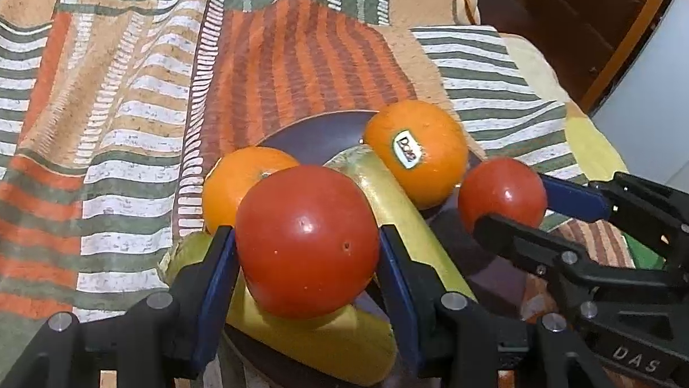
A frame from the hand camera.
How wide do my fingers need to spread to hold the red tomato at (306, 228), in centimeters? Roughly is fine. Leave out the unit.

4

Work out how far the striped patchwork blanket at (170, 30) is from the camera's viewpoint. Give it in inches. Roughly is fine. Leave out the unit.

11

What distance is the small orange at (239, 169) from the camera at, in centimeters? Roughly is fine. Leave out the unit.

17

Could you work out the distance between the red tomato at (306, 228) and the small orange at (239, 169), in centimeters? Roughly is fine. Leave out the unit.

9

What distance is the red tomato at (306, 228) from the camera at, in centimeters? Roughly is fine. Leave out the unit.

9

